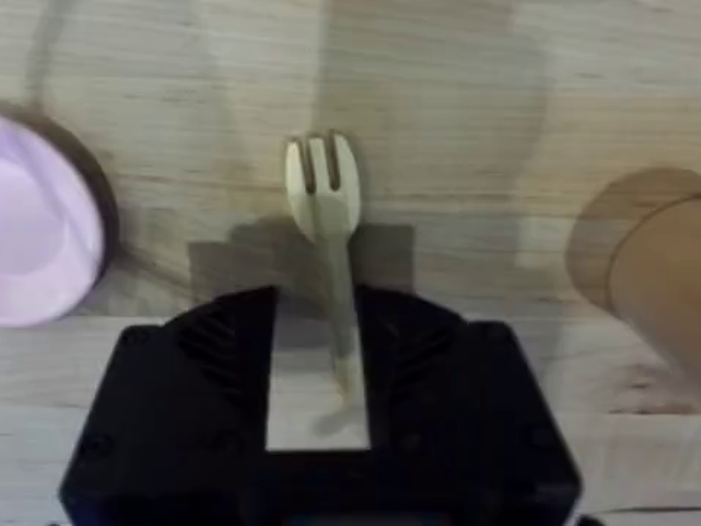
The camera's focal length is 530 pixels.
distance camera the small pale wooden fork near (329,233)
0.188m
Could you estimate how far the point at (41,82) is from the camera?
0.166m
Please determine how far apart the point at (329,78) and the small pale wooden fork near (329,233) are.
0.052m
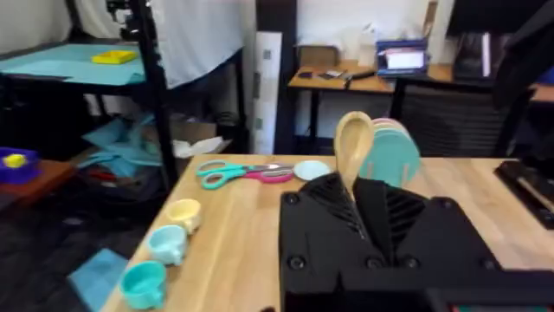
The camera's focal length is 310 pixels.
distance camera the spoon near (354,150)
0.195m
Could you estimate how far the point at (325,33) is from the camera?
2.151m
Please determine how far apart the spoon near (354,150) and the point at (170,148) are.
1.393m
